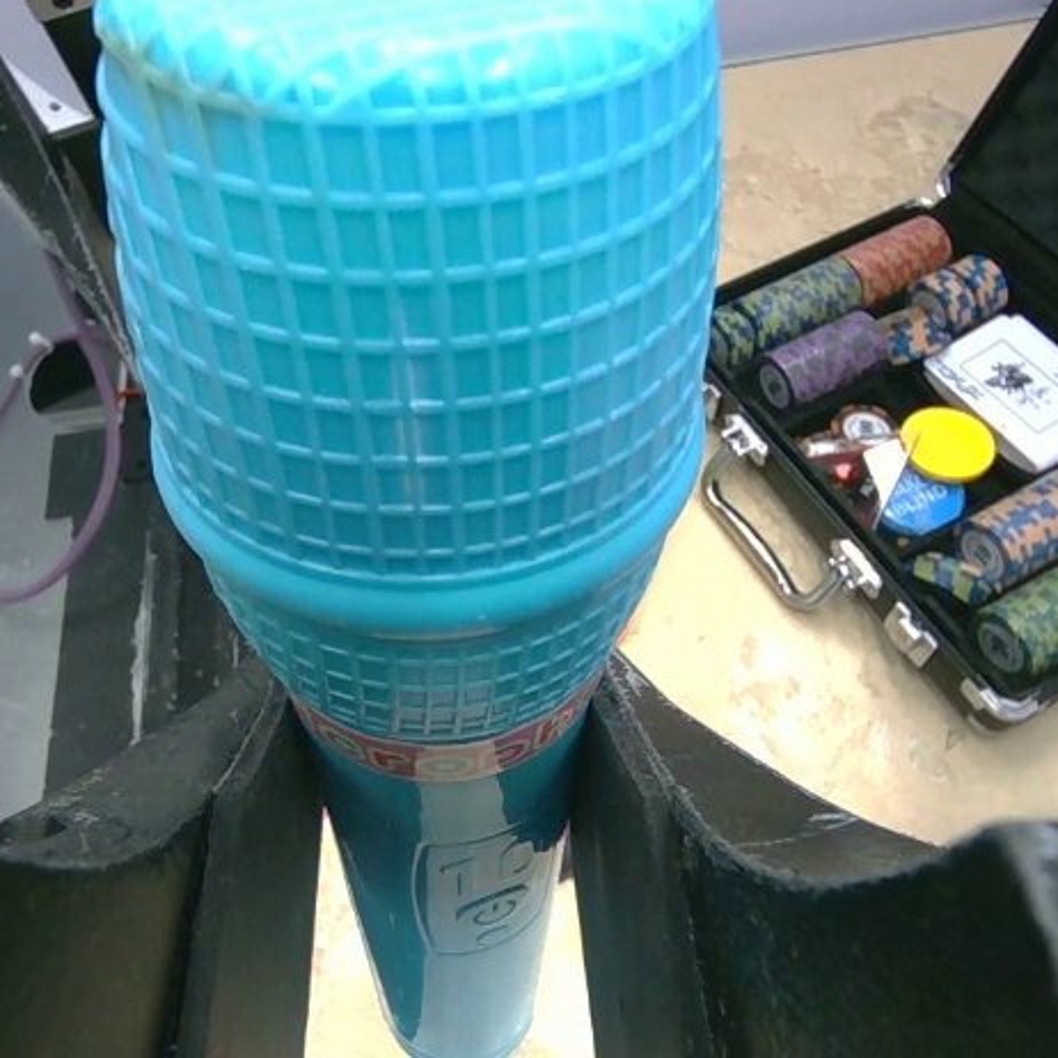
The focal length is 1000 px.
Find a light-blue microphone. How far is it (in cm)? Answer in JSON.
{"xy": [408, 136], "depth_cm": 4.7}
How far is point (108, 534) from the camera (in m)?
0.592
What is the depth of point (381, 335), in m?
0.054
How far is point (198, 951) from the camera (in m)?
0.068
